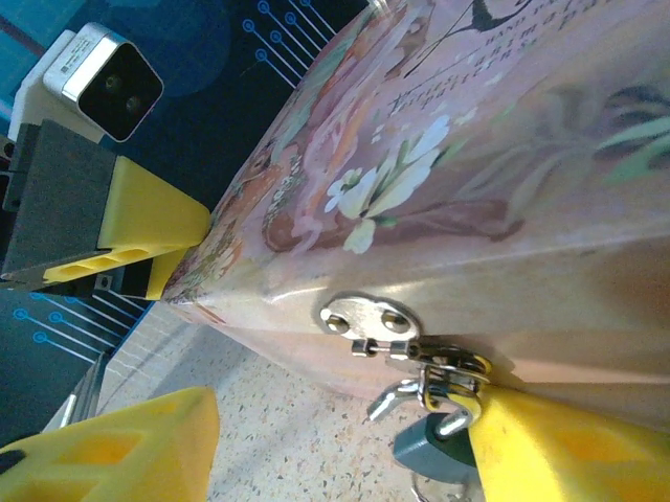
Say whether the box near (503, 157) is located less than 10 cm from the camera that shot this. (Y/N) Y
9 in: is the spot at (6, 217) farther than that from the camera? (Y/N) N
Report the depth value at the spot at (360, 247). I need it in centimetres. The camera is 7.3 cm from the spot at (360, 247).
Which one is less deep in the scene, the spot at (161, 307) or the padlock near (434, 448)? The closer one is the padlock near (434, 448).
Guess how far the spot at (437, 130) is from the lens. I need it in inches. It's 2.9 in away.
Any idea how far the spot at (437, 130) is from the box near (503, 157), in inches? My estimate is 0.8 in.
